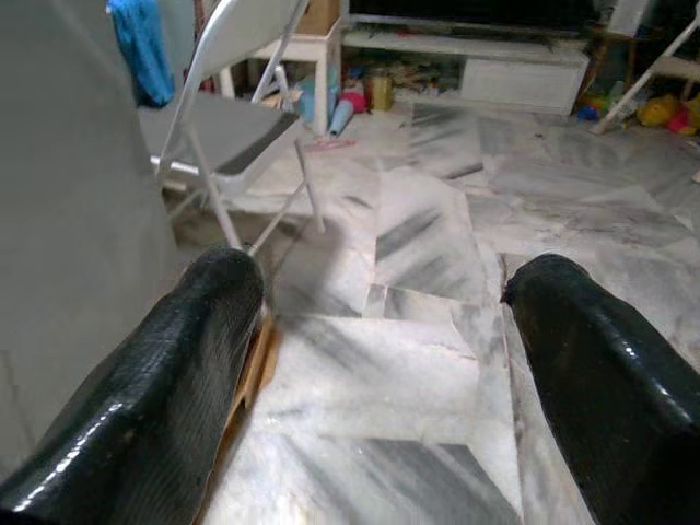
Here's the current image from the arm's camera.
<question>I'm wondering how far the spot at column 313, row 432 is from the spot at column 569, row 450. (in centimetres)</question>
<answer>~85.3 centimetres.</answer>
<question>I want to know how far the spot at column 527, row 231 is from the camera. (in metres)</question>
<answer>~1.412 metres.</answer>
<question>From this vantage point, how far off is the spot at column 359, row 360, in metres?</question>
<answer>~1.001 metres.</answer>
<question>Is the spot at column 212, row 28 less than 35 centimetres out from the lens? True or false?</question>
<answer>False.</answer>
